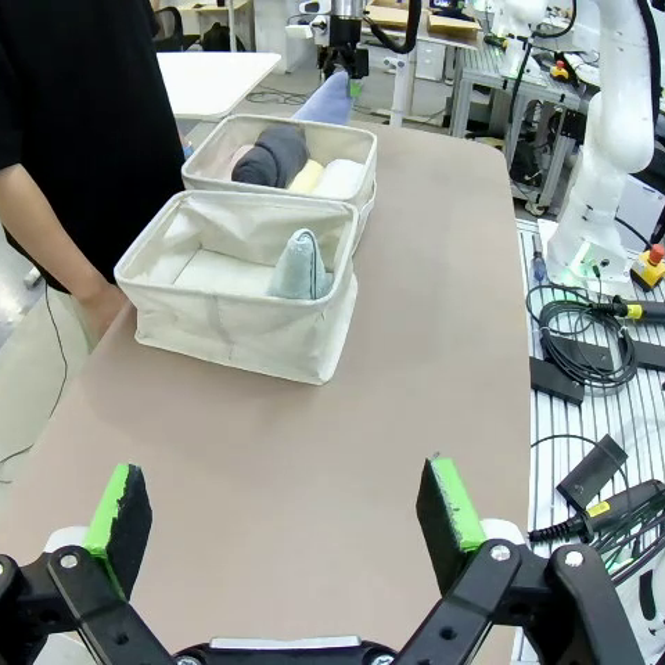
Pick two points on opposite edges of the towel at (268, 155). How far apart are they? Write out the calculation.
Actual size ≈ 8.0 cm
Edges: (255, 145), (294, 176)
Apparent size = √((294 − 255)² + (176 − 145)²) = 50 px
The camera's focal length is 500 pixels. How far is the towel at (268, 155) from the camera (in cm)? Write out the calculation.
Distance = focal length × actual size / apparent size = 500 × 8.0 / 50 = 80.0 cm
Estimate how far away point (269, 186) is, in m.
0.732
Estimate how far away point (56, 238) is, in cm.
69.9
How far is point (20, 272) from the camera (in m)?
2.215
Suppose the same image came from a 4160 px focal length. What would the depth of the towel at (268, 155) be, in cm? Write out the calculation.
Distance = focal length × actual size / apparent size = 4160 × 8.0 / 50 = 665.6 cm
